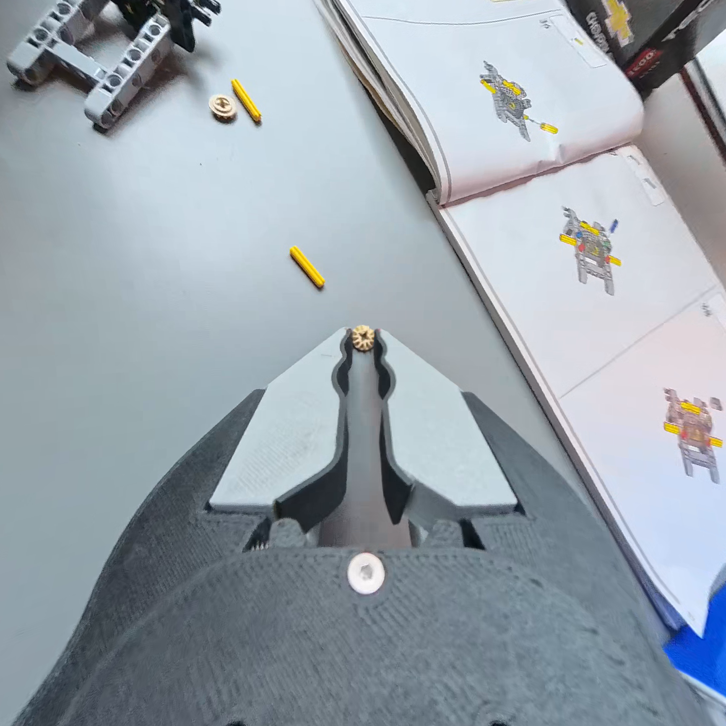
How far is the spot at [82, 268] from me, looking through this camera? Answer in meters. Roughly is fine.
Around 0.13 m
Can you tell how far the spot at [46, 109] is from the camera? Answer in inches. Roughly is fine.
Around 5 in
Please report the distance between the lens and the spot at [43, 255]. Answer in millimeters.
Around 127 mm
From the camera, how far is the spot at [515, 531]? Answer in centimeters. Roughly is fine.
Around 6 cm
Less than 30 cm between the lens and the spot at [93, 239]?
Yes
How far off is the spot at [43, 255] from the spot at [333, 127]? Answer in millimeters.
Around 152 mm
